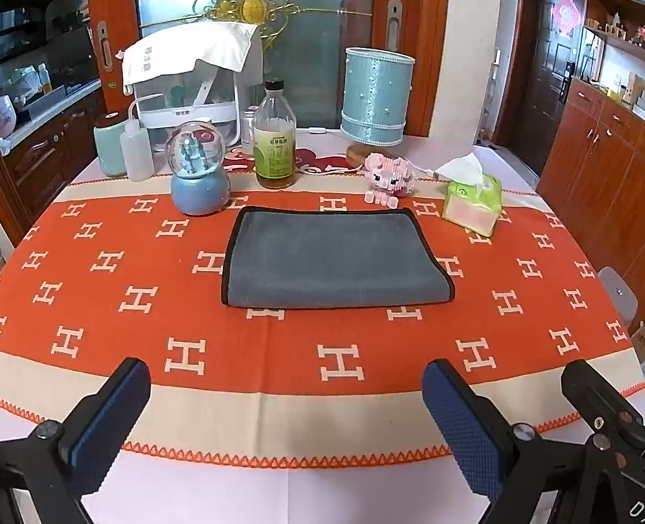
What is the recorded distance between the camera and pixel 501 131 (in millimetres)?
2848

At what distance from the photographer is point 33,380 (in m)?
0.262

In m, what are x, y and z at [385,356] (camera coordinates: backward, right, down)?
(-0.354, 0.073, 0.106)

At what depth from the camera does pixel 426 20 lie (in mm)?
624

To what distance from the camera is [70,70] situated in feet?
4.283

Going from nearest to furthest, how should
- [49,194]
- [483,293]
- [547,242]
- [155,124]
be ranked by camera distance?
1. [483,293]
2. [547,242]
3. [155,124]
4. [49,194]

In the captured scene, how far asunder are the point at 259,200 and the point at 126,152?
30.6 cm

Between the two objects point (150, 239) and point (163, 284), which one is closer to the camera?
point (163, 284)

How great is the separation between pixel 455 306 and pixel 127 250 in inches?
19.40

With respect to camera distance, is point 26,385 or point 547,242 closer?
point 26,385

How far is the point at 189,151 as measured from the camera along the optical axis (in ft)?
1.488

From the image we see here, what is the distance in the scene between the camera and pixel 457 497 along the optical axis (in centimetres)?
23.9

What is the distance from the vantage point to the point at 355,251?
46.1 cm

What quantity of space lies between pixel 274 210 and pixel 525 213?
1.770 ft

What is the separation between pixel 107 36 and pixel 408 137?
886 mm

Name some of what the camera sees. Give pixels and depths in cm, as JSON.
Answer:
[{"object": "globe", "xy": [198, 171], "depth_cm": 47.4}]

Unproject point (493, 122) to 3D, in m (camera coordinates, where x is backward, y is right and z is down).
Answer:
(-2.855, 1.842, -1.453)

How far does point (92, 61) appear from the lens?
140.3 cm
